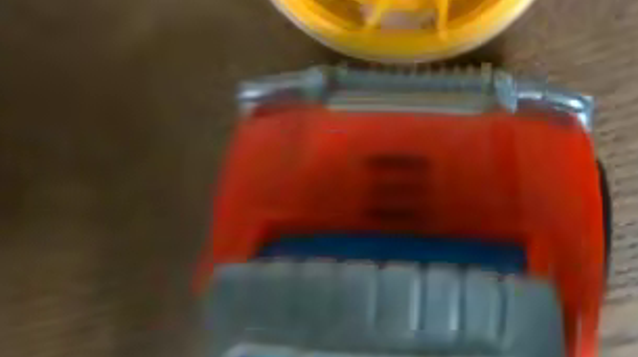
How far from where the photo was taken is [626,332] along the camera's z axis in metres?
0.13

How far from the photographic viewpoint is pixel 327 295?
71 mm

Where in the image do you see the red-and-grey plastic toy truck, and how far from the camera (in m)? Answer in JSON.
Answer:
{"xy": [398, 282], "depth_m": 0.069}

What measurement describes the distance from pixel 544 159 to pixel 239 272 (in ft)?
0.14

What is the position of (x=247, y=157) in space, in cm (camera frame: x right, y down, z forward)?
(-0.9, -0.3, 9.3)

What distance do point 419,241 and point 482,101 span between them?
2.4 cm

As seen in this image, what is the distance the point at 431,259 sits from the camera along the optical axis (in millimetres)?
74

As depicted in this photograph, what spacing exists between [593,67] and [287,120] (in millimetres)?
64

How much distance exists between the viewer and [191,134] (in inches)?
5.59

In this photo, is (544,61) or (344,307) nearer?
(344,307)

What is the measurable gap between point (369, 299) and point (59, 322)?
0.354 feet

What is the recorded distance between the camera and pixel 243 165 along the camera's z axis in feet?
0.30

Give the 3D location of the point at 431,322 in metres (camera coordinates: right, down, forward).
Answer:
(0.012, 0.015, 0.068)

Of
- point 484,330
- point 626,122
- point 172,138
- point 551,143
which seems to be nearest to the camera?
point 484,330

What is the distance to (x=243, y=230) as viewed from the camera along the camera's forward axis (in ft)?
0.28

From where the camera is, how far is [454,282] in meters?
0.07

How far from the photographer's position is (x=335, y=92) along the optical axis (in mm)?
95

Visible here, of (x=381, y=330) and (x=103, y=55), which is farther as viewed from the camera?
(x=103, y=55)
